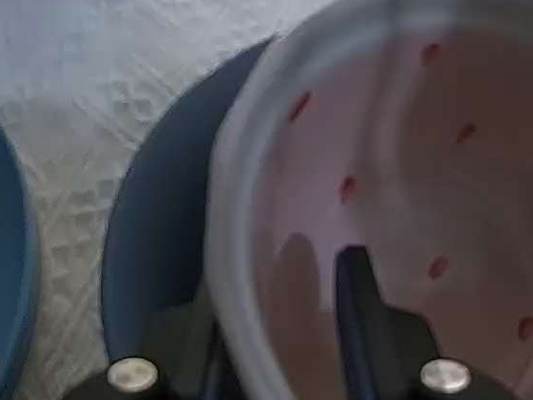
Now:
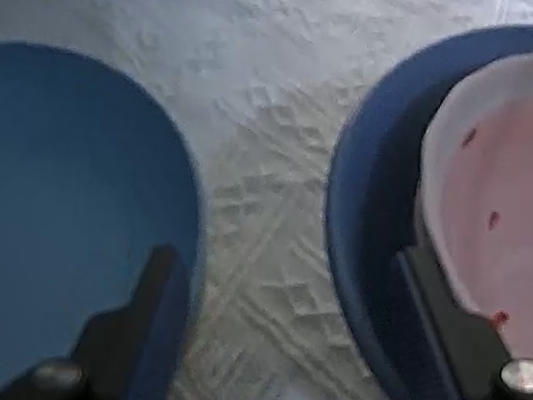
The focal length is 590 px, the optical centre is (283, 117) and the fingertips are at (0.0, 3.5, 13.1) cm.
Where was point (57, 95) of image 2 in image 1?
out of view
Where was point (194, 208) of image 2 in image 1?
[24, 226]
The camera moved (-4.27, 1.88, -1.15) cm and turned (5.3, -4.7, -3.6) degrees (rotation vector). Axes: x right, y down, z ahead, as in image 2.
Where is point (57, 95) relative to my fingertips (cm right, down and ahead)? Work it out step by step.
Same point in image 1: out of view, so can't triangulate
Depth by eye ≈ 23.7 cm
Right of the camera ≈ -9.6 cm
Down from the camera ≈ -0.9 cm
From the fingertips = (right, down, depth) - fingertips = (-9.6, -0.9, 23.7) - (0.0, 3.5, 13.1) = (-9.6, -4.4, 10.6) cm
Is that point where the fingertips would close? no
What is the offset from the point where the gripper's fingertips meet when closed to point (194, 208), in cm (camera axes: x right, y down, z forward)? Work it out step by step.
Same point in image 1: (24, 226)
Lens distortion: too large to triangulate
Depth by eye ≈ 18.8 cm
Right of the camera = (x - centre x) × depth / focal length = (194 - 283) × 18.8 / 590 = -2.8 cm
Down from the camera = (y - centre y) × depth / focal length = (208 - 117) × 18.8 / 590 = 2.9 cm
From the fingertips = (right, down, depth) - fingertips = (-2.8, 2.9, 18.8) - (0.0, 3.5, 13.1) = (-2.8, -0.6, 5.7) cm
Is that point where the fingertips would close? no
